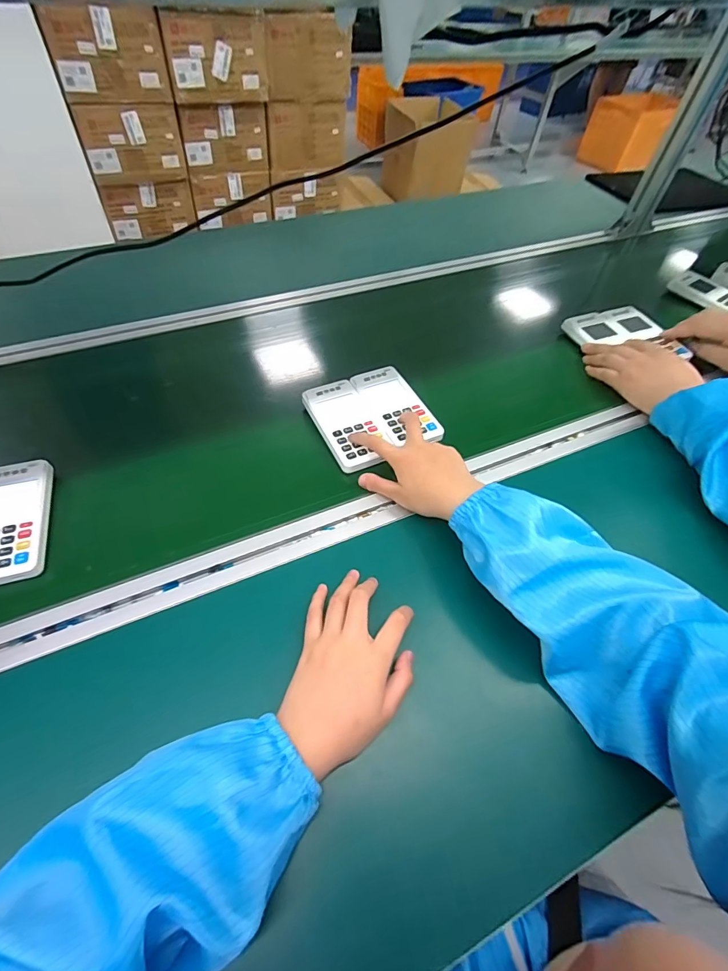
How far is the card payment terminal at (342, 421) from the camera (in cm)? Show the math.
Edges: (322, 386), (367, 469)
Physical size ≈ 11.7 cm
Size in pixels = √((367 - 322)² + (469 - 386)²) = 94 px
Focal length ≈ 420 px
Distance = focal length · physical size / size in pixels = 420 · 11.7 / 94 = 52.3 cm
